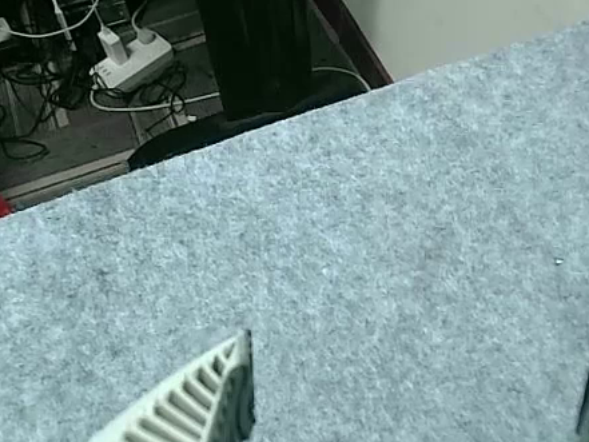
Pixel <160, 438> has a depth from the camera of 3.7 inches.
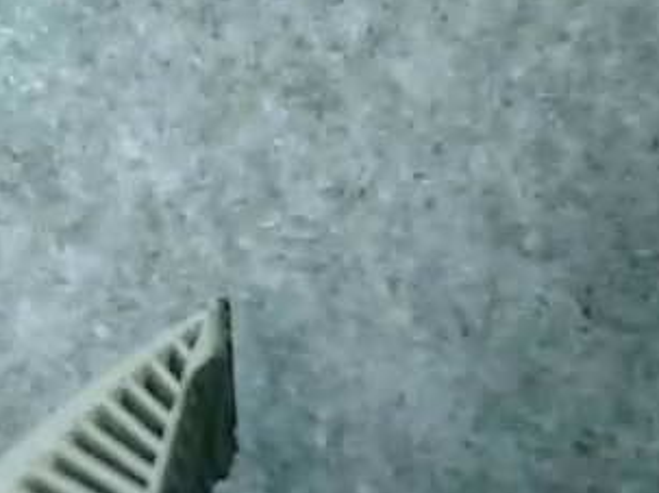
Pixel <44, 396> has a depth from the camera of 5.5 inches.
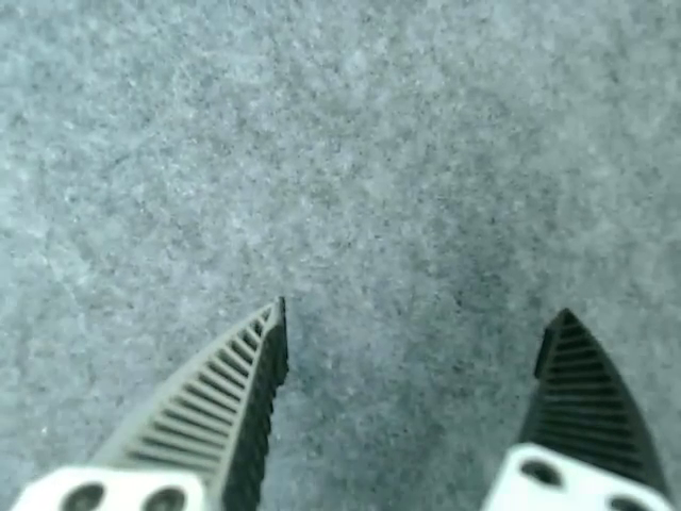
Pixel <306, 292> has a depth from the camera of 5.6 inches.
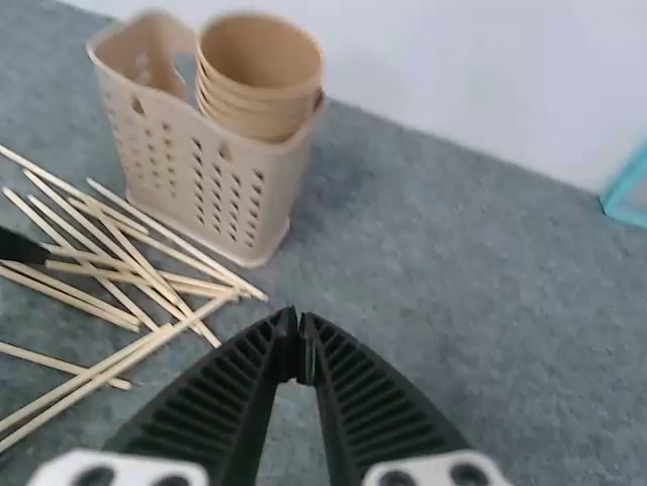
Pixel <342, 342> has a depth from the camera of 4.6 inches.
